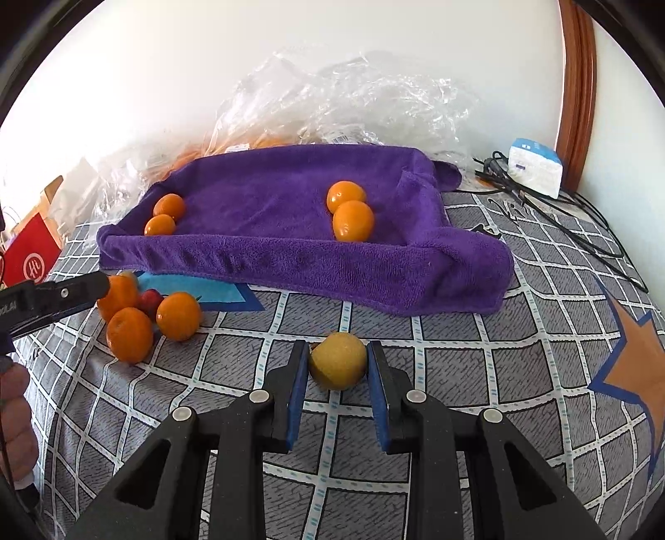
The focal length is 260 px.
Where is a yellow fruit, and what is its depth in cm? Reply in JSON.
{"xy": [337, 360], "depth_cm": 10.6}
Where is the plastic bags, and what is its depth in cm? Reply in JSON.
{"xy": [353, 95], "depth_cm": 32.1}
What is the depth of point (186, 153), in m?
0.362
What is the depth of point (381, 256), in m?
0.142
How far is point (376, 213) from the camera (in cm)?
22.5
